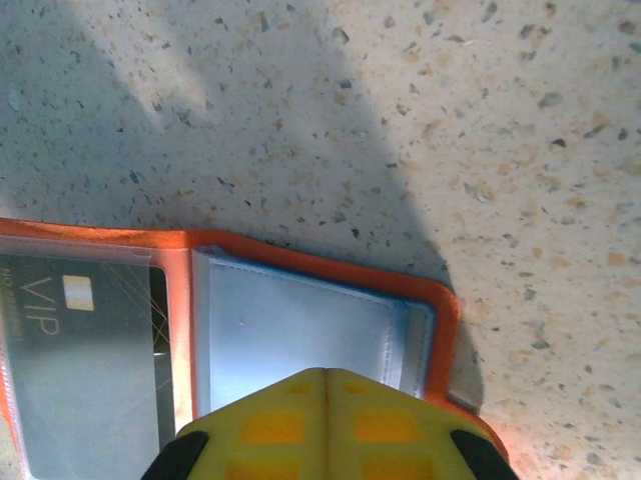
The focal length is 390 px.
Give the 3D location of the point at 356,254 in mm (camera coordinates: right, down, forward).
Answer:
(9, 3, 100)

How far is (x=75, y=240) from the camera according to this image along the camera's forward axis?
0.113 meters

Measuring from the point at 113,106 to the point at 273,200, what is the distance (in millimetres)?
69

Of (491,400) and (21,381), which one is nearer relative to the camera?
(491,400)

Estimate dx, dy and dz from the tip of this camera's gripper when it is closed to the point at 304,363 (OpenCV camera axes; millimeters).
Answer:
(-6, -3, 11)

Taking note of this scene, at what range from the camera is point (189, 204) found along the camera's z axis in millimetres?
123

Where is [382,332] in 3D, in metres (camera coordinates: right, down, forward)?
(0.014, 0.021, 0.095)

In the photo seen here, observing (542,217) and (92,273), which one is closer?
(542,217)

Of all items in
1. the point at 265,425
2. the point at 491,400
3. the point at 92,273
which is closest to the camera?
the point at 265,425

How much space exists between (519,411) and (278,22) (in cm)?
10.9

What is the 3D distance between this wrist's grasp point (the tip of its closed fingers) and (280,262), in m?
0.035

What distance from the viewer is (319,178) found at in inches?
3.93

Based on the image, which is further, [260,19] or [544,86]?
[260,19]

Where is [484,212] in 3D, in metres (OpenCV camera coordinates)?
(0.035, -0.007, 0.083)

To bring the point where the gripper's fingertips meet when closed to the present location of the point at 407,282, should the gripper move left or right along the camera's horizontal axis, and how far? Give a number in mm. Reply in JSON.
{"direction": "right", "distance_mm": 19}

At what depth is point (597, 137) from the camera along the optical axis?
0.071 metres

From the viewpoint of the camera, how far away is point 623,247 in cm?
7.3

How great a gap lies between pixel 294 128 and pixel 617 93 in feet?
0.220

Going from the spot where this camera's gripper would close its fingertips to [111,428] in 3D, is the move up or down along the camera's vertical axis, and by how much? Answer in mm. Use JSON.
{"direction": "down", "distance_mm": 25}

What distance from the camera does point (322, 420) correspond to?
0.219ft

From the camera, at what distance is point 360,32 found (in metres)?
0.087

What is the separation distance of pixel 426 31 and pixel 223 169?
64 millimetres

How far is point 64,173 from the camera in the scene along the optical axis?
15.1 cm

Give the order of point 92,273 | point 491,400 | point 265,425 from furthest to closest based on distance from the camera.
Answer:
1. point 92,273
2. point 491,400
3. point 265,425

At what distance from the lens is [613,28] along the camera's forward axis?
67 millimetres

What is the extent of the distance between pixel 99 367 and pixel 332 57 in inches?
4.43
